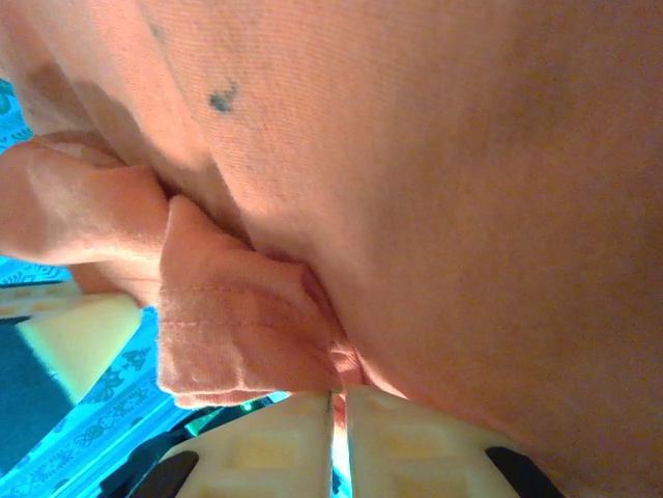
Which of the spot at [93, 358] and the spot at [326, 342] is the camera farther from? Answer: the spot at [93, 358]
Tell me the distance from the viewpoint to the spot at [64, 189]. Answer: 119 mm
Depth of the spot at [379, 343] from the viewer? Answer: 87 mm
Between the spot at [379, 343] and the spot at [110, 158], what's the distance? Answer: 120 mm
